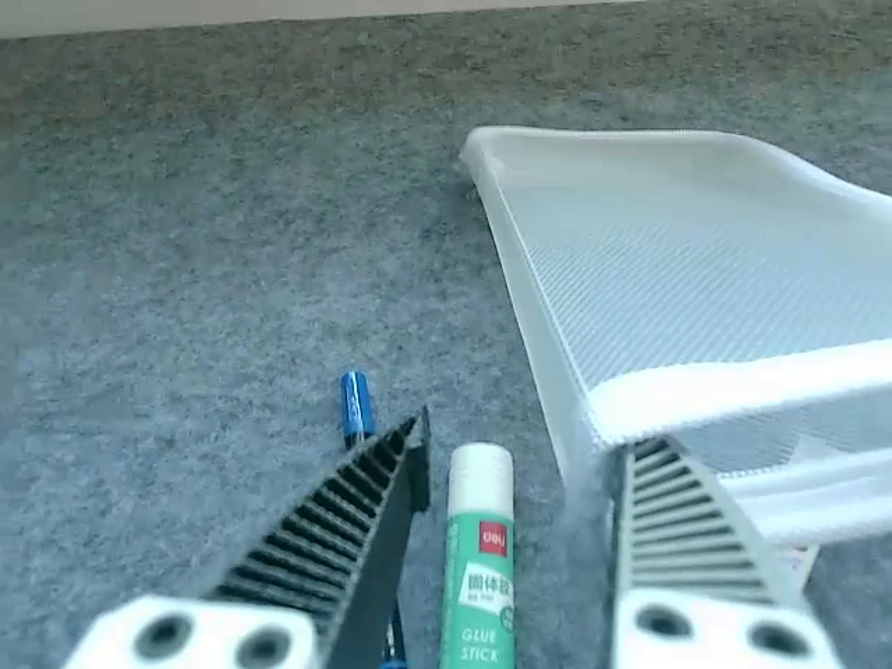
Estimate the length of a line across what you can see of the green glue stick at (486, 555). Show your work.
Real span ≈ 2.0 cm
Edge pixels: (445, 555), (513, 555)
Span in the image = 513 − 445 = 68 px
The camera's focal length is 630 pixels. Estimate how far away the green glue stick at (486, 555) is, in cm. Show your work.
Depth = focal length × real span / span in the image = 630 × 2.0 / 68 = 18.5 cm
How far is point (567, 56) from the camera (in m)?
0.387
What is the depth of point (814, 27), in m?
0.398
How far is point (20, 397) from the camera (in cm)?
24.9
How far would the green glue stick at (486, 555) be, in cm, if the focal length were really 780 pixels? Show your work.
Depth = focal length × real span / span in the image = 780 × 2.0 / 68 = 22.9 cm
